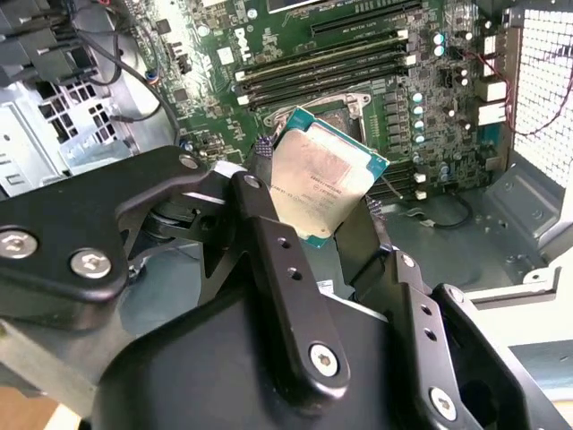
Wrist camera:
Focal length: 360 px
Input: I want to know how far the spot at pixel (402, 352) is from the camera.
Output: about 7.8 cm
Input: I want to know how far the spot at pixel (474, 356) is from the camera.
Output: about 9.5 cm
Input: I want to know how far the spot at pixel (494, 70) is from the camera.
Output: about 29.3 cm
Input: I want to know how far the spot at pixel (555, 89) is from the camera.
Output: about 23.5 cm
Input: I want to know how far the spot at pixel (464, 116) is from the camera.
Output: about 33.1 cm
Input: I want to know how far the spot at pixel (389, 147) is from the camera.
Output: about 35.0 cm
